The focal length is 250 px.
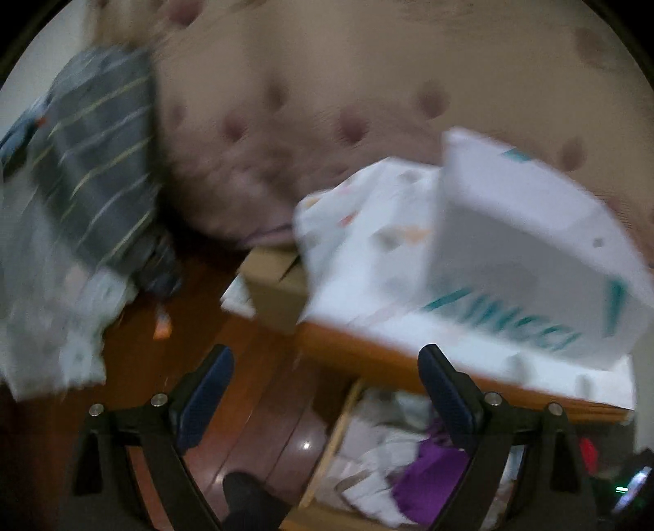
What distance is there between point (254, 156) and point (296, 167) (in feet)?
0.377

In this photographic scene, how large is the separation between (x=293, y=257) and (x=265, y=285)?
0.097 m

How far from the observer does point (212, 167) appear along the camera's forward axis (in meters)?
0.554

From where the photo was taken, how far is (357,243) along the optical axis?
26.5 centimetres

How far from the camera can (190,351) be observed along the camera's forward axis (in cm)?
67.2

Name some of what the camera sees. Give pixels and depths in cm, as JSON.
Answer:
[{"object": "drawer", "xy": [339, 429], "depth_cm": 27.6}, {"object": "white shoe box", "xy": [523, 245], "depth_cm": 12.0}, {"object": "cardboard box", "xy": [278, 286], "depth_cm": 55.3}, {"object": "wooden floor", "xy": [196, 335], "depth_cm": 71.2}]

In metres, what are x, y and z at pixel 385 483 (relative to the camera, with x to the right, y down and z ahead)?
(0.081, 0.280, 0.253)

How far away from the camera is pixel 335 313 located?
0.678 ft

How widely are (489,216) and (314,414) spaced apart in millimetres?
606

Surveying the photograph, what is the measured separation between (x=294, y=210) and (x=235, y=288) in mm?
351

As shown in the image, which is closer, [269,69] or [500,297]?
[500,297]

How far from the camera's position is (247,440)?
51.8 cm

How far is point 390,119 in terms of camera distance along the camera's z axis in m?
0.392

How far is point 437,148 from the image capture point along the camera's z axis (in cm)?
40.3

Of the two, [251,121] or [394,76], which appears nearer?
[394,76]

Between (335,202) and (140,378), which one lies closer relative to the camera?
(335,202)

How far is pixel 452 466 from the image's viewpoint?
23.2 centimetres

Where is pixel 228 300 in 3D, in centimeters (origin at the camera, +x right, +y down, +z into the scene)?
(-31.5, 7.4, 76.4)
